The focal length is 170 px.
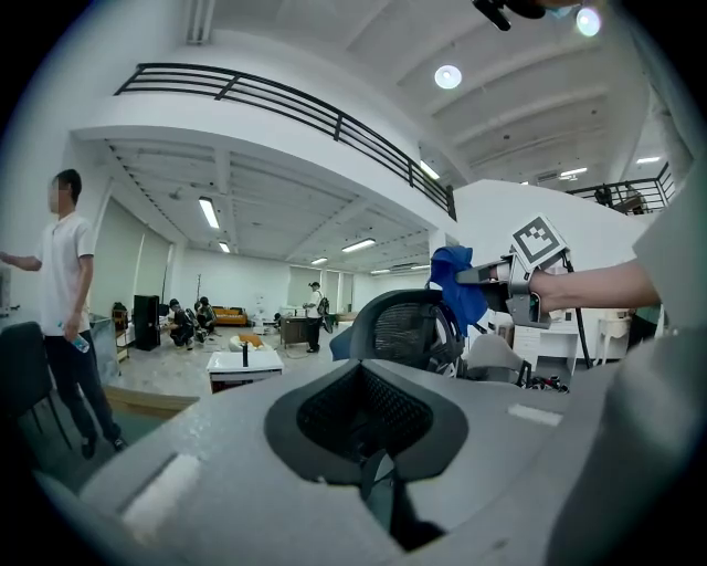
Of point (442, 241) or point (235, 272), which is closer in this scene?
point (442, 241)

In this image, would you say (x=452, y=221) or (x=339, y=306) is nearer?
(x=452, y=221)

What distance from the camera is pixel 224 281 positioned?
5027 mm

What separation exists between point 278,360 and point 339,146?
7.755ft

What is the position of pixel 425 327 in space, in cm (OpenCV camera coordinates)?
(15.6, 10.7, 34.8)

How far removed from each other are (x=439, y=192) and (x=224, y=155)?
3.98 metres

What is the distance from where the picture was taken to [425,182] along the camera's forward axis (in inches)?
120.08

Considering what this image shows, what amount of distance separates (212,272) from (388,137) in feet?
21.39

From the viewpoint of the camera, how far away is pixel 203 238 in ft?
13.39

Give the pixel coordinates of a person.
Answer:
(66, 289)

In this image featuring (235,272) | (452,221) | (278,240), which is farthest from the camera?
(235,272)

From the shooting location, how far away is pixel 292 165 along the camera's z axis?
4.807 feet

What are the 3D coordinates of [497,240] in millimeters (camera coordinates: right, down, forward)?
(2800, -782, 2669)

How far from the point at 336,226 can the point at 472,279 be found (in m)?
3.11

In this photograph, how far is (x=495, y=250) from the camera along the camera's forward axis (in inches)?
105.94

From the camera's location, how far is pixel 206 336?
3629 mm

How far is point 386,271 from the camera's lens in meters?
6.23

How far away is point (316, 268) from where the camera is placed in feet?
20.78
